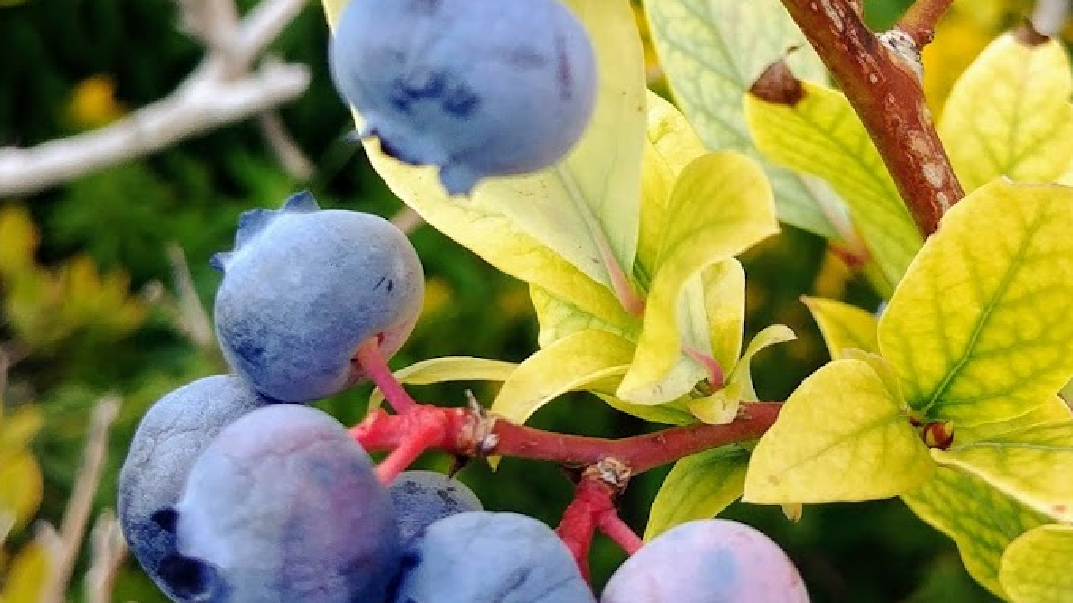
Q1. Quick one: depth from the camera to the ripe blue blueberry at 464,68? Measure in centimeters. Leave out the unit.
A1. 13.2

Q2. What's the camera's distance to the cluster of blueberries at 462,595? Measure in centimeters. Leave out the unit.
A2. 14.7

